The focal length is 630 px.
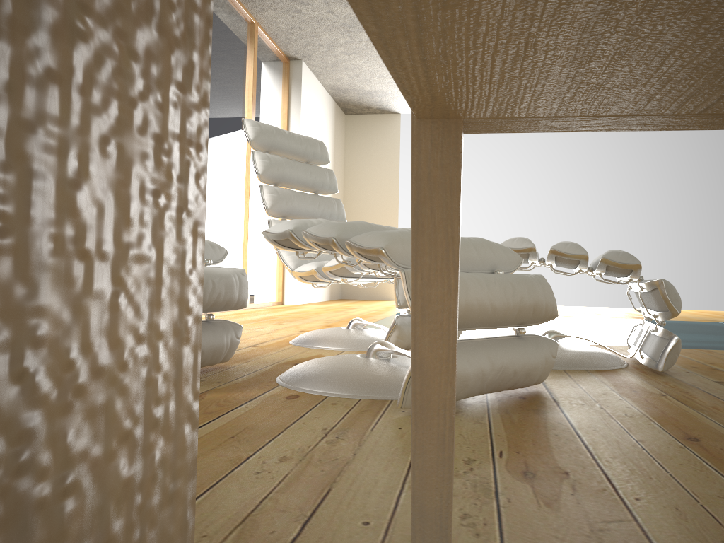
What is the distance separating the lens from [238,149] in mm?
5044

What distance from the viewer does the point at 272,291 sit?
19.5ft

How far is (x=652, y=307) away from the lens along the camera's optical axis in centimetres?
208

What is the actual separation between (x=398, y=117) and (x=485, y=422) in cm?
729

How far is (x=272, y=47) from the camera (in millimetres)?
5824

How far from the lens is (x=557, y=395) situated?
156 centimetres

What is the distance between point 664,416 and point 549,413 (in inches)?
9.7

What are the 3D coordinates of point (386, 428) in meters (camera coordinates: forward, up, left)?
(1.17, -0.33, -0.05)

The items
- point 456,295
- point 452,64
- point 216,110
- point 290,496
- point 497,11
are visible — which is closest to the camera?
point 497,11

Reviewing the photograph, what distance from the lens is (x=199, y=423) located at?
3.84ft

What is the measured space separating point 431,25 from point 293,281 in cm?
597

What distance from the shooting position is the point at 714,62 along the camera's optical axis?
11.9 inches

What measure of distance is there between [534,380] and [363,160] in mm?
6919

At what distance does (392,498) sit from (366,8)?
683mm

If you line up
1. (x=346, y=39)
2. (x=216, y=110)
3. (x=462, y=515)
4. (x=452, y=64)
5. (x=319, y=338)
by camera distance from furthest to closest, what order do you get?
(x=346, y=39) → (x=216, y=110) → (x=319, y=338) → (x=462, y=515) → (x=452, y=64)

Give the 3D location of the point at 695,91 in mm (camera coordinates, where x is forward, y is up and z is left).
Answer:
(350, 90, -186)

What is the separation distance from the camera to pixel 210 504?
2.50 ft

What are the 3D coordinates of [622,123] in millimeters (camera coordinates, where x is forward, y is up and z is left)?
(421, 87, -175)

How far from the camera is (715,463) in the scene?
99 centimetres

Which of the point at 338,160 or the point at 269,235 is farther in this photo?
the point at 338,160

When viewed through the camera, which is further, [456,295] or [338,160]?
[338,160]

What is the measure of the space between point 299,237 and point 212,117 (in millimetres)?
3234

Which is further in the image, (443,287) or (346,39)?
(346,39)
